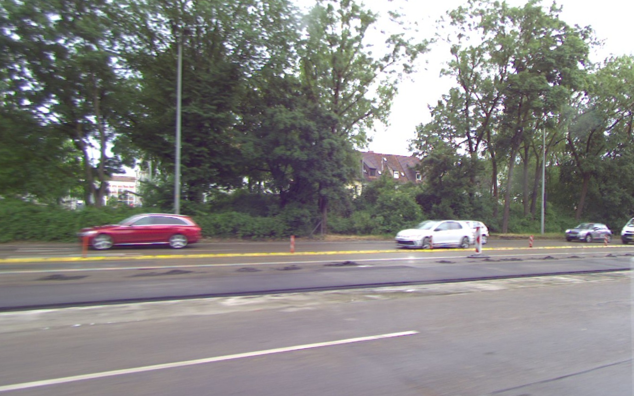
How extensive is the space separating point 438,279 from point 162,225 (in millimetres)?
12521

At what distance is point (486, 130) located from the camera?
38145mm

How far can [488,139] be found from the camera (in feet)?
124

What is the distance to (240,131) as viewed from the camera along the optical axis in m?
24.8

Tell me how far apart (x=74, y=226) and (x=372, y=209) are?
60.5ft

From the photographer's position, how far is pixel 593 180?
4018cm

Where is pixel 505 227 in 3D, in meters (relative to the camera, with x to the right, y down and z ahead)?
(15.10, 2.28, 35.39)

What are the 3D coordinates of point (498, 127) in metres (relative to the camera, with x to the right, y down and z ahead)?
(14.36, -5.39, 35.26)

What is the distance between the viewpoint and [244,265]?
39.7 feet

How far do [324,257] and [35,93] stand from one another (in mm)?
15268

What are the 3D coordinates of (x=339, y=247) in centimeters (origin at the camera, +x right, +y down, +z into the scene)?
(97, 200, 1884)

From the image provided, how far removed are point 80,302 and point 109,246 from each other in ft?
36.8

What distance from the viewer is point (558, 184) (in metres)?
44.9

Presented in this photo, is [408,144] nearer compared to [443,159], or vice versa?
[443,159]

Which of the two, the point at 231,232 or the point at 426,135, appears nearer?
the point at 231,232

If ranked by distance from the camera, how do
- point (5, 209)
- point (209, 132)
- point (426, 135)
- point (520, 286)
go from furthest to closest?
point (426, 135)
point (209, 132)
point (5, 209)
point (520, 286)

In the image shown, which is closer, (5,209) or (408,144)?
(5,209)

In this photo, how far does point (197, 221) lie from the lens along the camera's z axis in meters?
20.1

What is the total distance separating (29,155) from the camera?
22.9m

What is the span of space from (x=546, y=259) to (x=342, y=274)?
936 cm

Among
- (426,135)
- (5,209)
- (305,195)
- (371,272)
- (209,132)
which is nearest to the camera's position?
(371,272)

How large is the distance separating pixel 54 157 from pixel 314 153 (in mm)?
13091

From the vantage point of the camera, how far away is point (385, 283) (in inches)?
410
